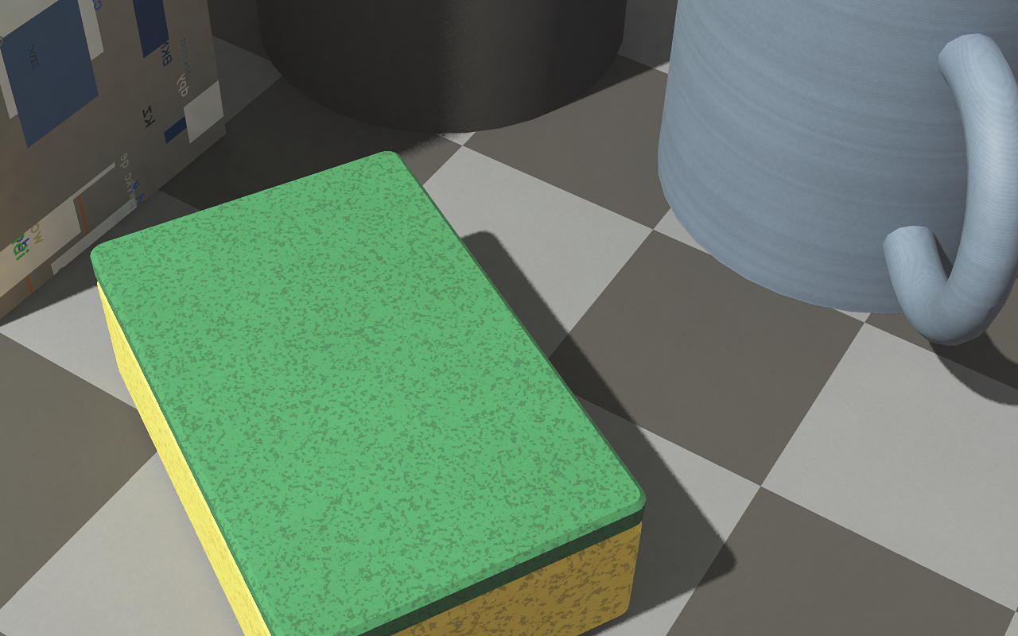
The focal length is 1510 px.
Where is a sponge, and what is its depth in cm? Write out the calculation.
Position in the image: (366, 418)
Edge pixels: (186, 512), (537, 345)
Span in pixels = √((537 − 186)² + (512 − 345)²) = 389 px
Physical span ≈ 6.5 cm
Distance from the camera = focal length × physical span ÷ span in pixels = 1510 × 6.5 ÷ 389 = 25.2 cm
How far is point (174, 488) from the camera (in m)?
0.27
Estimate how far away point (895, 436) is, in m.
0.28
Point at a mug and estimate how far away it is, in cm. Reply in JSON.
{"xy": [851, 152], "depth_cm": 27.3}
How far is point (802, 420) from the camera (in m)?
0.28
